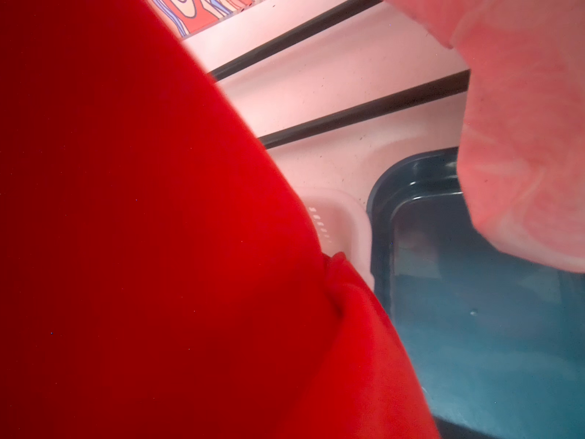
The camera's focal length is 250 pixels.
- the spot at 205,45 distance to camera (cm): 52.5
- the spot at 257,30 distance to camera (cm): 46.3
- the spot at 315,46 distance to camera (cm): 39.2
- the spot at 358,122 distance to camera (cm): 33.3
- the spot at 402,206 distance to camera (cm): 28.5
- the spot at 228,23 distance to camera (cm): 50.8
